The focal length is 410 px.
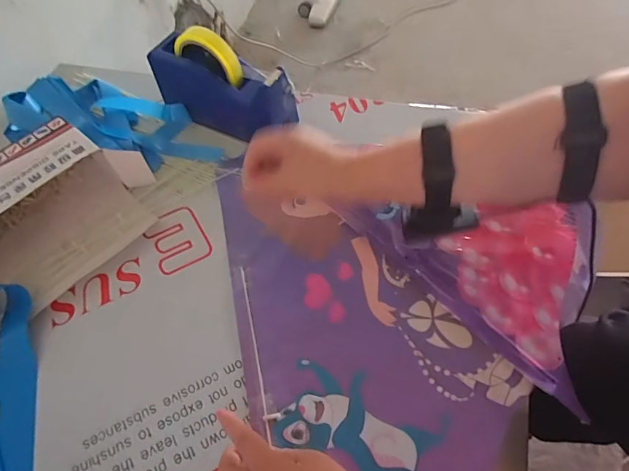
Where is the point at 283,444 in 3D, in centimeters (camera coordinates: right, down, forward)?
(-2.9, 19.7, 36.8)

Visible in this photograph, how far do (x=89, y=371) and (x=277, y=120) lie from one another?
1.245 feet

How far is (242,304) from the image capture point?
0.46 meters

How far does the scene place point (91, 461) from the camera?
368 mm

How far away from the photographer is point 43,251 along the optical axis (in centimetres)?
49.6

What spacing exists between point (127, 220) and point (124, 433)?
0.26 meters

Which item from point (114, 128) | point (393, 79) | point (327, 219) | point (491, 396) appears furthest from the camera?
point (393, 79)

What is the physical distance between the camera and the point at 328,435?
37.2 cm

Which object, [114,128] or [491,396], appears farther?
[114,128]

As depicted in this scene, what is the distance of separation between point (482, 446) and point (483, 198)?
0.736ft

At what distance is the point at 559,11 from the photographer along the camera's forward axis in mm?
1584

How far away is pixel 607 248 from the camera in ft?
2.92

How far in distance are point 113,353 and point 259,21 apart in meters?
1.46

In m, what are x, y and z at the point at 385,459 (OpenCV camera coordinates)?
(0.064, 0.205, 0.360)

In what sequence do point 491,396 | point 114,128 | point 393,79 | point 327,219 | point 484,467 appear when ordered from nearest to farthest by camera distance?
1. point 484,467
2. point 491,396
3. point 327,219
4. point 114,128
5. point 393,79

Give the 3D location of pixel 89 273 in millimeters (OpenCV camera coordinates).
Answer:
(-273, 47, 478)

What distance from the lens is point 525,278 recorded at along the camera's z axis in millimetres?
450

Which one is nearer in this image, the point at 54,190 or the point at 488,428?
the point at 488,428

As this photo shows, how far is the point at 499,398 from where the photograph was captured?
385mm

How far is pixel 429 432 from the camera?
0.37 meters

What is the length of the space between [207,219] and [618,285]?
0.90 metres

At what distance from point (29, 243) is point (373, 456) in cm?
48.1

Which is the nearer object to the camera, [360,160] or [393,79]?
[360,160]
